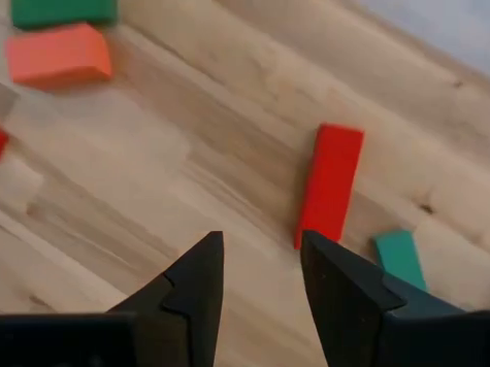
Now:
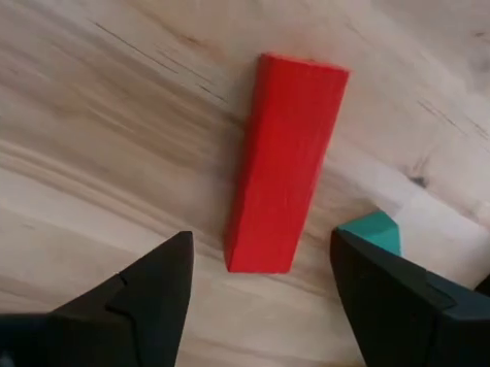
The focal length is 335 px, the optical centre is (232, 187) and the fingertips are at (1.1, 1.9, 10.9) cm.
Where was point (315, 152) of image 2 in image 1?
[347, 179]
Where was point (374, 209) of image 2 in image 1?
[396, 227]
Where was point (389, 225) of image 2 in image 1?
[407, 240]
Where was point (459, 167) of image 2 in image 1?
[456, 201]
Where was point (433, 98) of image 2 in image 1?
[426, 154]
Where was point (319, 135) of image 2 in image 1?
[349, 169]
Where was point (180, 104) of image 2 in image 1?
[277, 150]
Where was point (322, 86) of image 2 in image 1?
[350, 137]
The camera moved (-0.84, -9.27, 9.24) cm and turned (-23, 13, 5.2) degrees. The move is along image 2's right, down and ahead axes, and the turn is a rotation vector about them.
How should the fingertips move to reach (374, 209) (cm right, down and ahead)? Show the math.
Match in image 1: (396, 227)
Lens distortion: small
With the camera's turn undone = (396, 227) rotated by (23, -13, -5.2) degrees = (310, 80)
Parallax in y = 80 - 209 = -129 px
Pixels from centre = 80 - 187 = -107 px
Depth = (focal length * move down - pixels from centre * move ahead) / parallax = (335 * (-9.27) - (-107) * 9.24) / (-129) = (-3105.45 - (-988.68)) / (-129) = -2116.77 / (-129) = 16.4 cm
Right of the camera = (x - centre x) * depth / focal length = (374 - 232) * 16.4 / 335 = 7.0 cm
Down from the camera = (y - centre y) * depth / focal length = (209 - 187) * 16.4 / 335 = 1.1 cm
Offset = (right, down, depth) - fingertips = (7.0, 1.1, 16.4) - (1.1, 1.9, 10.9) = (5.9, -0.8, 5.5) cm
Is that point where the fingertips would close? no
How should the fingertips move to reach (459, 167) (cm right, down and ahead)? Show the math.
Match in image 1: (456, 201)
Lens distortion: small
With the camera's turn undone = (456, 201) rotated by (23, -13, -5.2) degrees = (365, 50)
Parallax in y = 50 - 167 = -117 px
Pixels from centre = 50 - 187 = -137 px
Depth = (focal length * move down - pixels from centre * move ahead) / parallax = (335 * (-9.27) - (-137) * 9.24) / (-117) = (-3105.45 - (-1265.88)) / (-117) = -1839.57 / (-117) = 15.7 cm
Right of the camera = (x - centre x) * depth / focal length = (459 - 232) * 15.7 / 335 = 10.6 cm
Down from the camera = (y - centre y) * depth / focal length = (167 - 187) * 15.7 / 335 = -0.9 cm
Offset = (right, down, depth) - fingertips = (10.6, -0.9, 15.7) - (1.1, 1.9, 10.9) = (9.5, -2.8, 4.8) cm
Is that point where the fingertips would close? no
